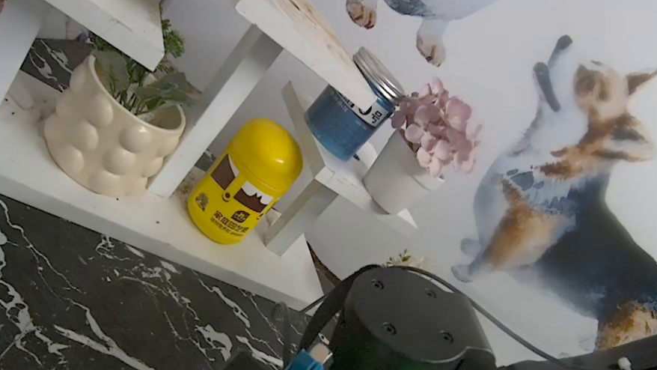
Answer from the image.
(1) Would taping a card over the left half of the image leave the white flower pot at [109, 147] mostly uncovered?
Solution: No.
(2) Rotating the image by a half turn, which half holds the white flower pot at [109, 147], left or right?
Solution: Right.
